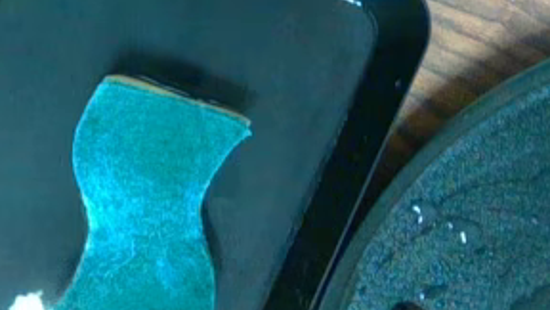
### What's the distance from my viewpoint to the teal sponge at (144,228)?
262 mm

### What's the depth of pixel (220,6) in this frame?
286 mm

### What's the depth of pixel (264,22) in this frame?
290 mm

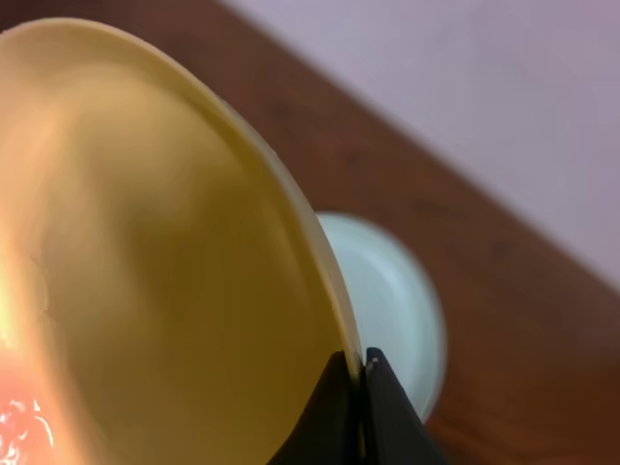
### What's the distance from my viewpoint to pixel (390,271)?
369 mm

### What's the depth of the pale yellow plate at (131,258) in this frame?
140 mm

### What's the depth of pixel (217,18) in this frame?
438 mm

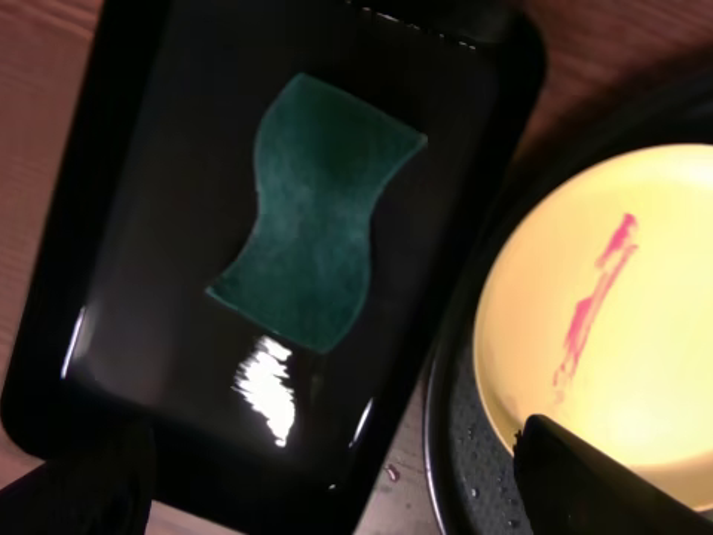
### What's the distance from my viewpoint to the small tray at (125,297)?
261 mm

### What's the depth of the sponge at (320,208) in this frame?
240 mm

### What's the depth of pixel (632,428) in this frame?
268 mm

